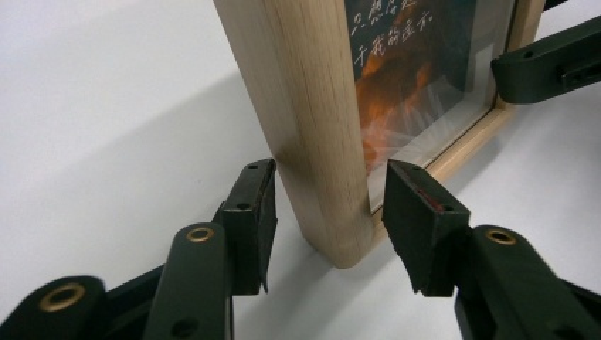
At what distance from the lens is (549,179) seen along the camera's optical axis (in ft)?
0.526

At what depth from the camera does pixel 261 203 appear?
7.6 cm

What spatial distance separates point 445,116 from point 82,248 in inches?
6.47

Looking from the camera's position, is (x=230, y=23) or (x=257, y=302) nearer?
(x=230, y=23)

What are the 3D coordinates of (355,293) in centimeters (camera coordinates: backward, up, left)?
(-12.7, -5.1, -2.2)

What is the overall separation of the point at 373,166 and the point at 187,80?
11.9 centimetres

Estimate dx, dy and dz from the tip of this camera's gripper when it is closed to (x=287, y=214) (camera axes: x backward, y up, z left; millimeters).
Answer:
(-27, -13, 16)

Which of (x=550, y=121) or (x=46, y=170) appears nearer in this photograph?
(x=46, y=170)

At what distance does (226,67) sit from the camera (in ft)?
0.588

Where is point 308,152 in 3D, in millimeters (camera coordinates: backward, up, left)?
(-73, 4, -2)

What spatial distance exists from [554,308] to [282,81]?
60 mm

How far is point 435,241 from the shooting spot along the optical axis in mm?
67

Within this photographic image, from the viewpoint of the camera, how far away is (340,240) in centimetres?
9.3

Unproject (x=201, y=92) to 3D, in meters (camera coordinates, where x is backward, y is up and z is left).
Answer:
(-0.169, 0.043, 0.054)

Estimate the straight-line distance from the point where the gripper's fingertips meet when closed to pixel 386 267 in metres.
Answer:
0.048

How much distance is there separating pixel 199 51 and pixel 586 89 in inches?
9.53

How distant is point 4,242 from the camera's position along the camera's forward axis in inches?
4.92

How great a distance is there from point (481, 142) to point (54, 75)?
0.218m

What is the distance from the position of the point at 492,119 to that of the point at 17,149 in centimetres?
21.8

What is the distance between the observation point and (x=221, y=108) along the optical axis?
165mm

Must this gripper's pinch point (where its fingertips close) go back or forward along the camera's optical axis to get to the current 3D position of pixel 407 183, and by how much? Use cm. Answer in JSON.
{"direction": "back", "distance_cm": 3.5}

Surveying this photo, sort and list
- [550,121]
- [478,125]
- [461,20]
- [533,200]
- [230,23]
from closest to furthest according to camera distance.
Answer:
[230,23] < [461,20] < [478,125] < [533,200] < [550,121]

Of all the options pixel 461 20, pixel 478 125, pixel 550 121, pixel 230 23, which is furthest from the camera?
pixel 550 121

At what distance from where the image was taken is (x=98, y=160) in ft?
0.475

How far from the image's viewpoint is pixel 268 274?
0.420ft

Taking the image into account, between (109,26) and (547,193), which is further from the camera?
(109,26)

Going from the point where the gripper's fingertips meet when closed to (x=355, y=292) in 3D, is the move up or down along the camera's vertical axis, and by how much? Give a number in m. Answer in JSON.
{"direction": "down", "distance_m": 0.043}
